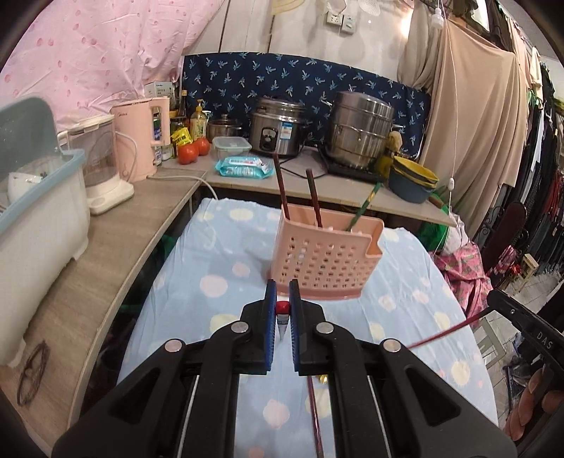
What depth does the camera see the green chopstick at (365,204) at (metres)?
0.352 metres
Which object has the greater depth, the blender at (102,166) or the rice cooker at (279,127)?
the rice cooker
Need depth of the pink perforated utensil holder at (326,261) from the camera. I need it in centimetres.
32.9 centimetres
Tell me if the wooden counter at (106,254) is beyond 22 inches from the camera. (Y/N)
N
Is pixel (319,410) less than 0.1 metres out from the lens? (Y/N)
N
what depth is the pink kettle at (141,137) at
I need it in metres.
0.479 metres
